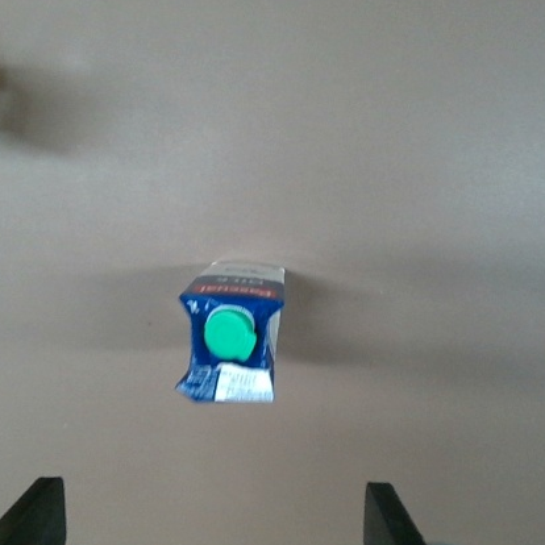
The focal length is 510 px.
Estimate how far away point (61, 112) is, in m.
0.502
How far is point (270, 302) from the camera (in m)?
0.340
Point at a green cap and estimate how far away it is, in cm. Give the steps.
Location: (231, 328)
Opposite edges: (230, 307), (230, 360)
Apparent size = 360 - 307 = 53 px
Actual size ≈ 3.5 cm
Distance = focal length * actual size / apparent size = 510 * 3.5 / 53 = 33.7 cm
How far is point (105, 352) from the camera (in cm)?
55.3
